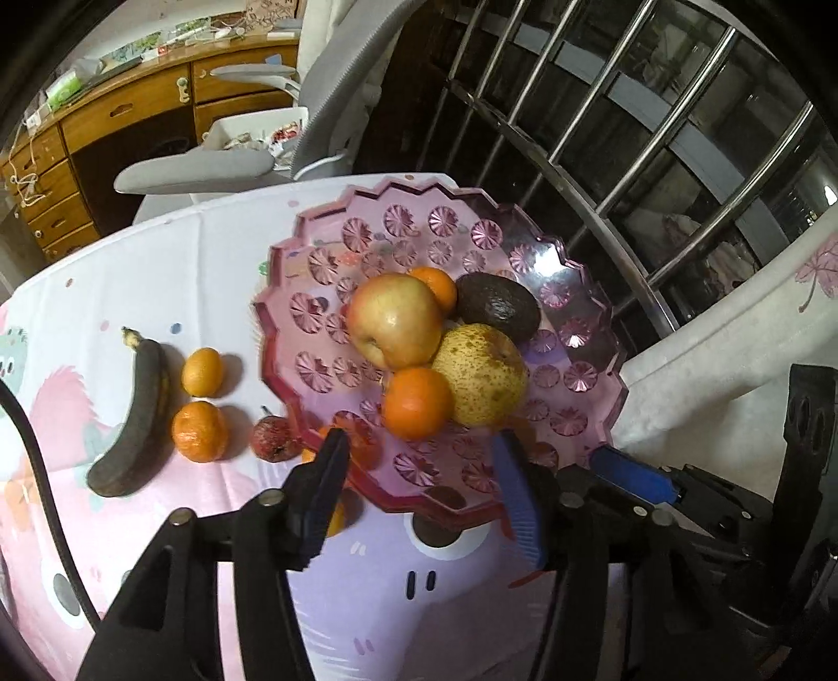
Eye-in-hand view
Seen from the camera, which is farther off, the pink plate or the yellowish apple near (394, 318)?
pink plate
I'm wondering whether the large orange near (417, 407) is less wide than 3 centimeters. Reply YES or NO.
NO
